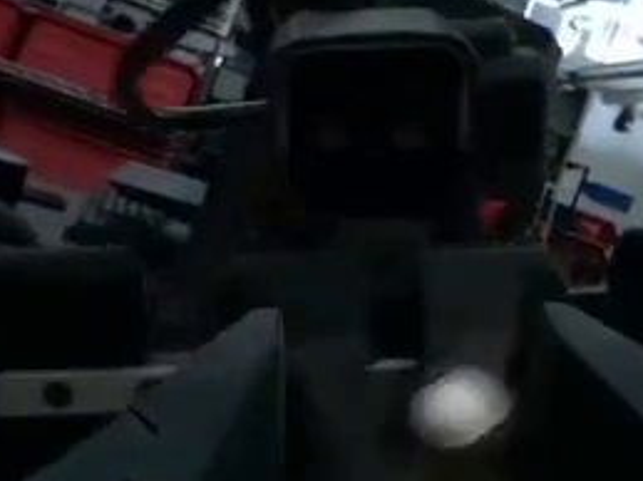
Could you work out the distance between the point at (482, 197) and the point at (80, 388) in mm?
103 millimeters
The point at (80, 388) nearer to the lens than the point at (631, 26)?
yes
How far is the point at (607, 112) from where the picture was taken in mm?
5211 millimeters
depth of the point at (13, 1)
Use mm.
2539 millimeters
